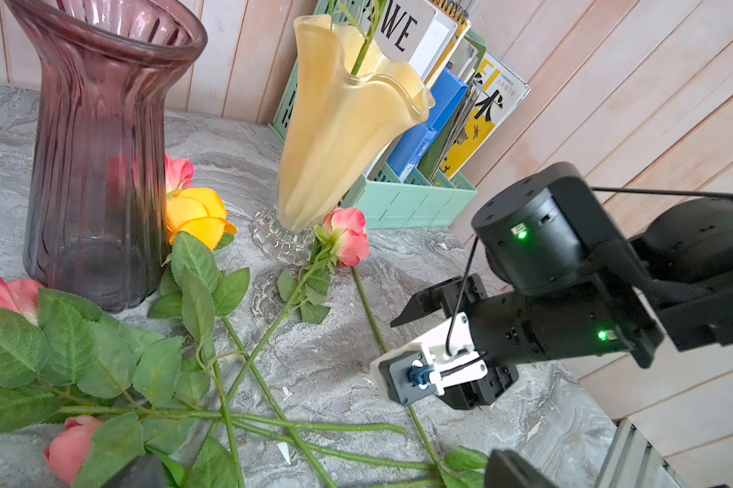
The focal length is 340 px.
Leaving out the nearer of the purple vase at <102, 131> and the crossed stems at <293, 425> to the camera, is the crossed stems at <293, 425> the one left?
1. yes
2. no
1
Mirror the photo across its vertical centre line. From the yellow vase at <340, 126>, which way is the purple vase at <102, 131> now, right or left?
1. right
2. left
1
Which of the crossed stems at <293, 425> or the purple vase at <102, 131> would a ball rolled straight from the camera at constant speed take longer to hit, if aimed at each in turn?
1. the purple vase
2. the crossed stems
2
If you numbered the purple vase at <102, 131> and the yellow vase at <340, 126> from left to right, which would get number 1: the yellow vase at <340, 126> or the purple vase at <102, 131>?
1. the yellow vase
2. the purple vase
2
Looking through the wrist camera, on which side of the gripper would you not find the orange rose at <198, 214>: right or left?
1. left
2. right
2
